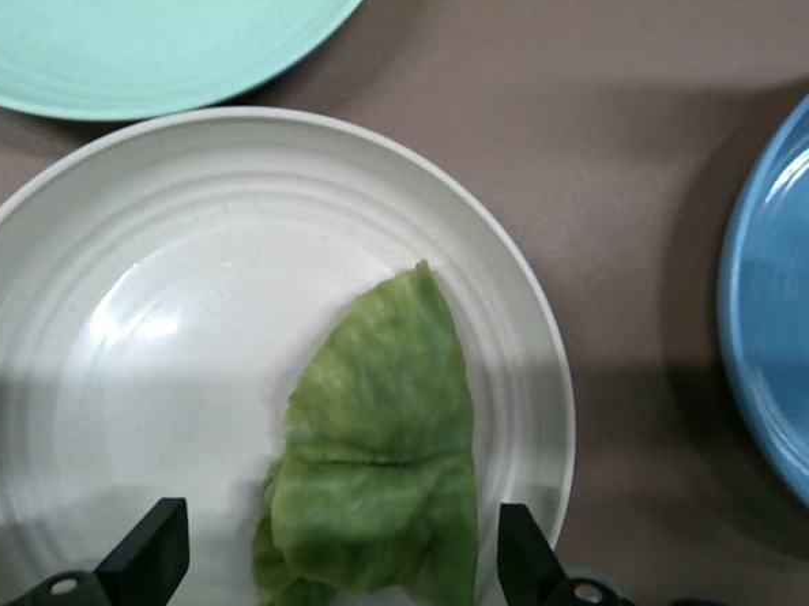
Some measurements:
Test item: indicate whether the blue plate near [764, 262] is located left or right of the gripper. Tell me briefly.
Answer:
Right!
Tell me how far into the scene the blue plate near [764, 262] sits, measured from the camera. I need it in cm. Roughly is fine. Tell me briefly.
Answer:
That's 19 cm.
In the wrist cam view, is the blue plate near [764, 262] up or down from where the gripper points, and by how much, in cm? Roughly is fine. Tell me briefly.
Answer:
8 cm up relative to the gripper axis.
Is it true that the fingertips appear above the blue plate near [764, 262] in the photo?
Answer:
No.
